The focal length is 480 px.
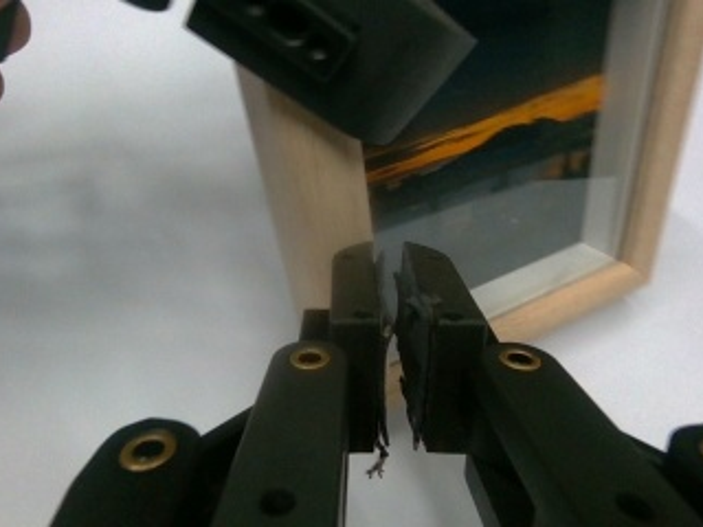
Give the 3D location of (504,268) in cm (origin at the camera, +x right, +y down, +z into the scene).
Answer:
(4.9, 0.2, 15.4)

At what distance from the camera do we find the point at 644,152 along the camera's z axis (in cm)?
14.5

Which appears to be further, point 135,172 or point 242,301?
point 135,172

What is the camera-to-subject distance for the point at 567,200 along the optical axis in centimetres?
15.4

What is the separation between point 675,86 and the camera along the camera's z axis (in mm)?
129

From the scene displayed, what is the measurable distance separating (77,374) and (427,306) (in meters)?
0.127

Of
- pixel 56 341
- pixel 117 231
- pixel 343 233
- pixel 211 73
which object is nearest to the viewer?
pixel 343 233

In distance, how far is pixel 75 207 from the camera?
193 millimetres

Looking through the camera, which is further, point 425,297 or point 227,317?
point 227,317

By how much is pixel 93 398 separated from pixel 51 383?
1.6 centimetres

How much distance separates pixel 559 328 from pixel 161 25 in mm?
275

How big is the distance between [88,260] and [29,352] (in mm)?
39

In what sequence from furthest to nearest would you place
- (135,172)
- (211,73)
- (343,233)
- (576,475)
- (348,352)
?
1. (211,73)
2. (135,172)
3. (343,233)
4. (348,352)
5. (576,475)

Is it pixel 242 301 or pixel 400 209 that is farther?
pixel 242 301

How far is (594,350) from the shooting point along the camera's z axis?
0.165 meters

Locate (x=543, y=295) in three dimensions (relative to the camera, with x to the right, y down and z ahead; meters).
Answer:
(0.061, 0.010, 0.153)

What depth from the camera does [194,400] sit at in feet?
0.485

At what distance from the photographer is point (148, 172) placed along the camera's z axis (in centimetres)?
20.7

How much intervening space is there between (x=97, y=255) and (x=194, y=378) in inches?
2.64

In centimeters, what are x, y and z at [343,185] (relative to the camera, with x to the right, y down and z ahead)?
(-0.2, -1.6, 9.5)

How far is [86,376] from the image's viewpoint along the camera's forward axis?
0.495 ft

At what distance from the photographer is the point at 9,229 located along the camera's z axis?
185mm

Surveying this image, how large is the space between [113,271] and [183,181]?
0.168 feet
